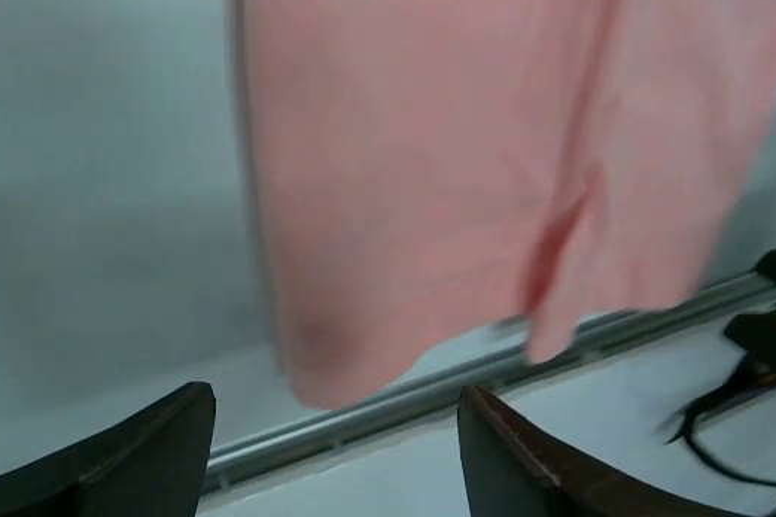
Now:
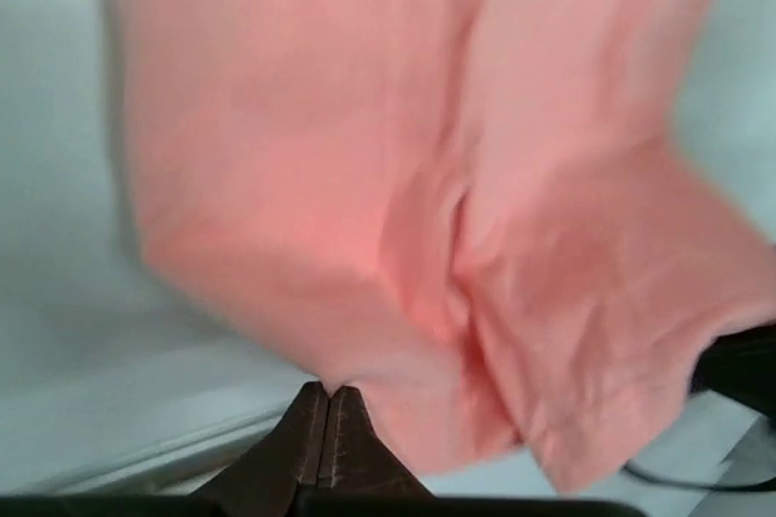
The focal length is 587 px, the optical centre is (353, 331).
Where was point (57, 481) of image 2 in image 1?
hidden
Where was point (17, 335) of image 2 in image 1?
[101, 339]
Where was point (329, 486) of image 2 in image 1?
on the gripper
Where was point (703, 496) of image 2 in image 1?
out of view
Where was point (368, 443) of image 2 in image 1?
on the gripper
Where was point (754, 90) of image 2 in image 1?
out of view
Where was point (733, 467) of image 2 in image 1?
out of view
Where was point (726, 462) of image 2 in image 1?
out of view
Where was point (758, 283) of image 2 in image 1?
out of view
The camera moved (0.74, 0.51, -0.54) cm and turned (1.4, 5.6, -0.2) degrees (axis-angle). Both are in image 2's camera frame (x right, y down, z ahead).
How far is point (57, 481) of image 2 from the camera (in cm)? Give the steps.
In image 1: hidden, so can't triangulate
Depth by eye ≈ 21.6 cm
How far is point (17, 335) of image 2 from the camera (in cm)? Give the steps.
In image 1: (101, 339)
Lens distortion: small
Without the rotation = (101, 339) rotated by (-1.4, -5.6, 0.2) degrees = (30, 353)
Disparity in y = 353 − 335 = 18 px
Pixels from centre = 353 − 331 = 22 px
Depth = (focal length × move down − pixels from centre × move ahead) / disparity = (587 × 0.51 − 22 × (-0.54)) / 18 = (299.37 − (-11.88)) / 18 = 311.25 / 18 = 17.3 cm
